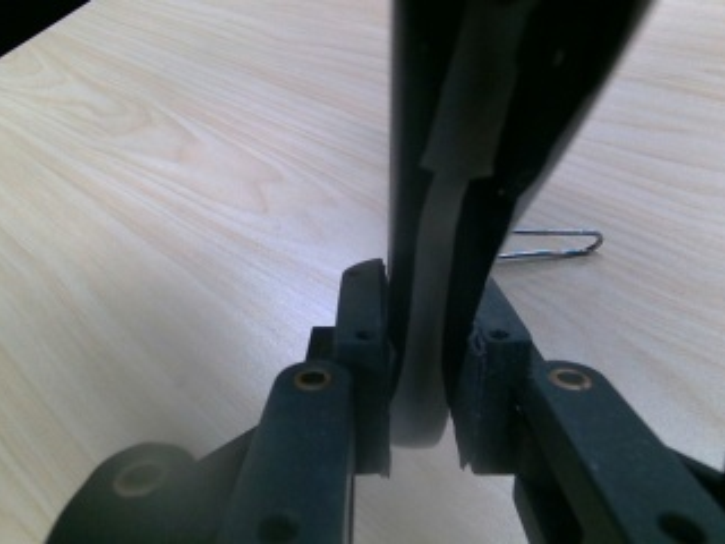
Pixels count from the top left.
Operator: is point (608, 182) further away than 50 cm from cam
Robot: no
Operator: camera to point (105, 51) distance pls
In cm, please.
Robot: ~40.0 cm
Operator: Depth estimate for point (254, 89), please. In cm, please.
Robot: ~32.0 cm
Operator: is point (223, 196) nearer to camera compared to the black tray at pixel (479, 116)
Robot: no
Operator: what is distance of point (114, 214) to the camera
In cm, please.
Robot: ~27.7 cm
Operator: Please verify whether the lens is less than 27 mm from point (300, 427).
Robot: no
